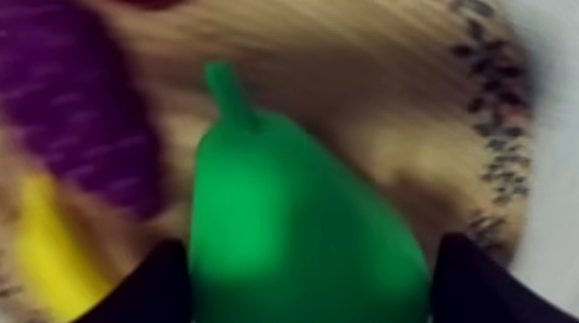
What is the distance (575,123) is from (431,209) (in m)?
0.079

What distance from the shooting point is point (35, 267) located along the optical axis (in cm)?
26.2

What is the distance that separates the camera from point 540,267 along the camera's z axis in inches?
9.87

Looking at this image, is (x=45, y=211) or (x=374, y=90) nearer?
(x=374, y=90)

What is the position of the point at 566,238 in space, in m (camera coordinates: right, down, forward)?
(0.133, 0.039, 0.245)

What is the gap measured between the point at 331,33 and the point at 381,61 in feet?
0.081

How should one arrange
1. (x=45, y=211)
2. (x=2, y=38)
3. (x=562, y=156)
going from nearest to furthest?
(x=2, y=38) → (x=562, y=156) → (x=45, y=211)

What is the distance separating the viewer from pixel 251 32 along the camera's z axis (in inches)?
9.66

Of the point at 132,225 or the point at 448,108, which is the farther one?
the point at 132,225

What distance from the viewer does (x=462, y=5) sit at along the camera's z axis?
21.7 cm

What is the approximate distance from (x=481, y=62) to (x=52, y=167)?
0.632 feet

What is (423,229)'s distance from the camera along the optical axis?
0.249m

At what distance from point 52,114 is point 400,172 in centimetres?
15.3

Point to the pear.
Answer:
[288, 211]

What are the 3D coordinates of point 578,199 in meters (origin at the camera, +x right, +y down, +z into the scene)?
(0.136, 0.019, 0.239)

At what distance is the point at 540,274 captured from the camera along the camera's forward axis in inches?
9.90

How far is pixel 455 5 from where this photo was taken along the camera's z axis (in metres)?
0.218

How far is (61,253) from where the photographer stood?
0.859ft
